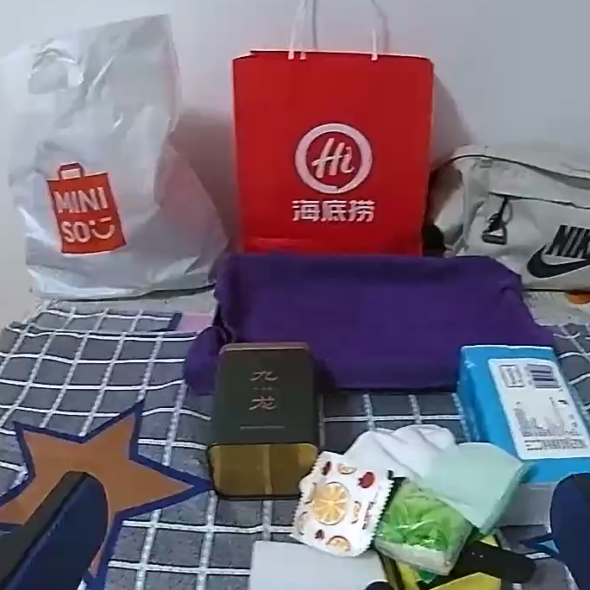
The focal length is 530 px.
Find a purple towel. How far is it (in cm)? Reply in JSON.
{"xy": [379, 320], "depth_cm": 58.9}
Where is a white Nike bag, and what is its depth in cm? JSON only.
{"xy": [571, 227], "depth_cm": 62.1}
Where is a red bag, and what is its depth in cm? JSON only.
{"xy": [331, 133], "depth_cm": 57.4}
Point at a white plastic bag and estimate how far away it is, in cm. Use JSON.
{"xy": [116, 215], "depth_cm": 52.4}
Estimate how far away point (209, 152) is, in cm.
69.0
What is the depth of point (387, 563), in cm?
33.0
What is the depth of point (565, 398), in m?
0.404
